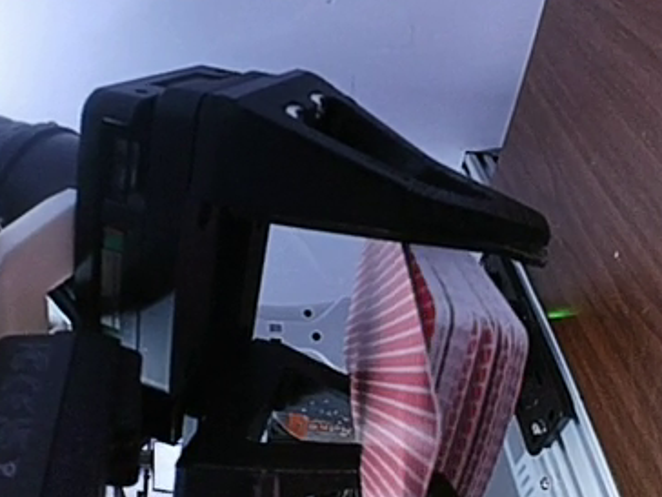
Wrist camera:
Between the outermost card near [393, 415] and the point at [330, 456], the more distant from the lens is the point at [330, 456].
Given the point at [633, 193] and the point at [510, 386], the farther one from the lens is the point at [633, 193].
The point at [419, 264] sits 11.7cm from the camera.
